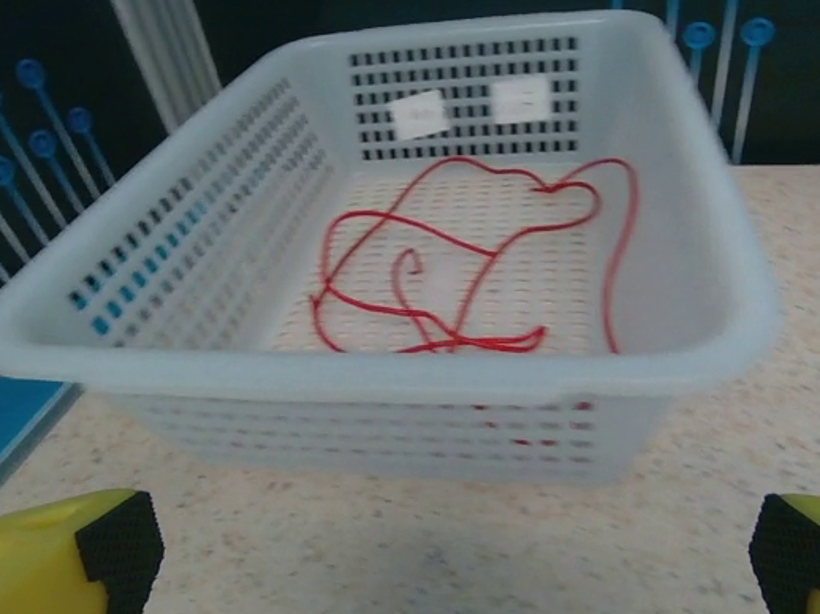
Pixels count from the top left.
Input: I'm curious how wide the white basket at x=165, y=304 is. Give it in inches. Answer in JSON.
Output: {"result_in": 10.4}
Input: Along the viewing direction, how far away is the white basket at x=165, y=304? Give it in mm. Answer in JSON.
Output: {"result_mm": 290}
